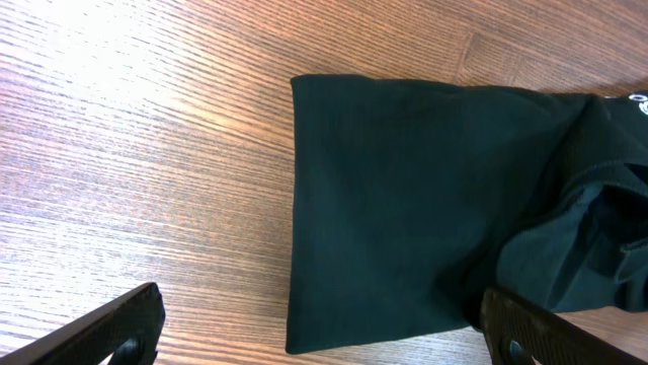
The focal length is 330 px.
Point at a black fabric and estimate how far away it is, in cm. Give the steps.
Pixel: (471, 189)
Edge pixels: (467, 87), (467, 324)
Apparent span = 324 − 87 = 237 px
Physical span ≈ 16.3 cm
Depth = focal length × physical span ÷ apparent span = 330 × 16.3 ÷ 237 = 22.7 cm
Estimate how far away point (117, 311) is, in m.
0.075
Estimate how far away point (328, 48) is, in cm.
17.8
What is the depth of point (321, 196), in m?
0.192
